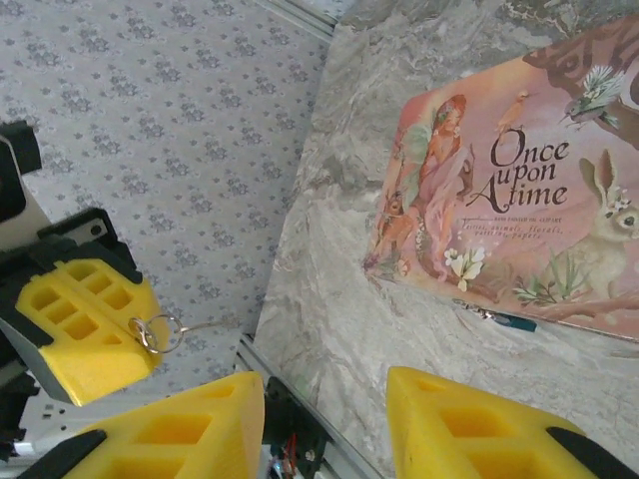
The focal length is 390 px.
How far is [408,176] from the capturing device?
35.1 centimetres

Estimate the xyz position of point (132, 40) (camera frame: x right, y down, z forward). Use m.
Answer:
(-0.349, -0.367, 0.712)

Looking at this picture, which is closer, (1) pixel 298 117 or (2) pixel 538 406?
(2) pixel 538 406

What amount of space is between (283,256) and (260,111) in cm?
32.1

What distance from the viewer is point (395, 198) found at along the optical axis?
0.359 m

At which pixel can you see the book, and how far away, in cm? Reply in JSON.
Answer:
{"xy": [519, 200], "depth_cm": 25.0}

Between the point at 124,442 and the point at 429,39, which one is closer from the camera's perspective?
the point at 124,442

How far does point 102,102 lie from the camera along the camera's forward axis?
2.292 feet

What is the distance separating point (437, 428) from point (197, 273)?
31.13 inches

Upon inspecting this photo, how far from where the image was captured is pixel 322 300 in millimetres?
599

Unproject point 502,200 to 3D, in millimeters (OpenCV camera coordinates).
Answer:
(122, -26, 262)

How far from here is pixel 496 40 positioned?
41.5 cm

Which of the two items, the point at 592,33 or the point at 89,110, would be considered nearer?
the point at 592,33

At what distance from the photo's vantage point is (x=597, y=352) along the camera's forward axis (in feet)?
0.866

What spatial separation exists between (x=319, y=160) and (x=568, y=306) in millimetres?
571

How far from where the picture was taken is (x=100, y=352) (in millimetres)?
151

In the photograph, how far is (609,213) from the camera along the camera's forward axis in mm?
201

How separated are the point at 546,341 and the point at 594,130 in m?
0.161
